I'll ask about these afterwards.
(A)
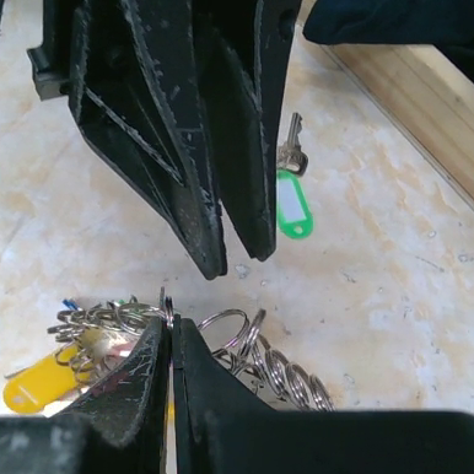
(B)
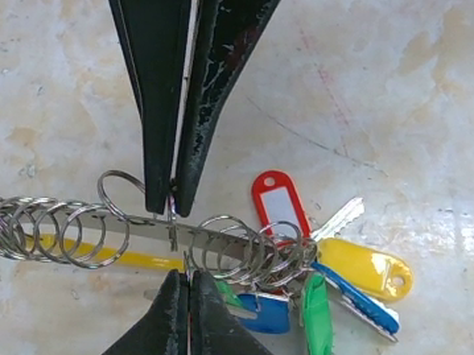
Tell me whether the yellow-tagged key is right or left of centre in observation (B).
right

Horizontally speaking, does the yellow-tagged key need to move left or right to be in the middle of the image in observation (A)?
right

